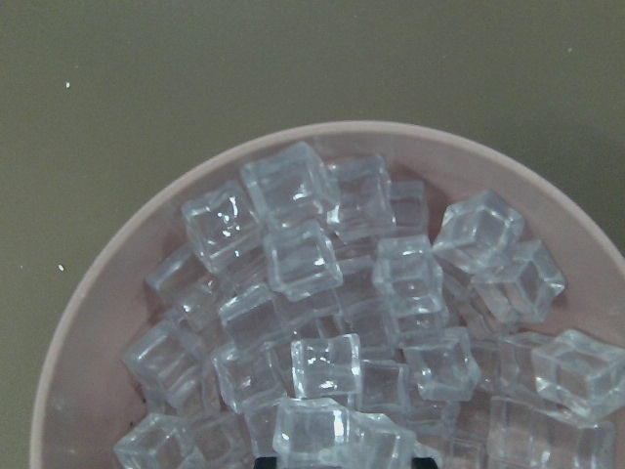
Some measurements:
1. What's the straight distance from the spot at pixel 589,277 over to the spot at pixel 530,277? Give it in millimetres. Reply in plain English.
Taking depth into account, the spot at pixel 589,277 and the spot at pixel 530,277 are 19 mm apart.
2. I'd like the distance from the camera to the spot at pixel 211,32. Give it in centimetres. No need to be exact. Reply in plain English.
The estimated depth of the spot at pixel 211,32 from the camera is 24 cm.
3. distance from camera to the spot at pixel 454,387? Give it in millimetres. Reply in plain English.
The spot at pixel 454,387 appears at a camera distance of 184 mm.
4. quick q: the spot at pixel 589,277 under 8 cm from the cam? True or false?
False.
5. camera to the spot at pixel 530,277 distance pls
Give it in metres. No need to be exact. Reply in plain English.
The range from the camera to the spot at pixel 530,277 is 0.16 m.
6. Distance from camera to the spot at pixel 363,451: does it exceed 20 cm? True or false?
False.
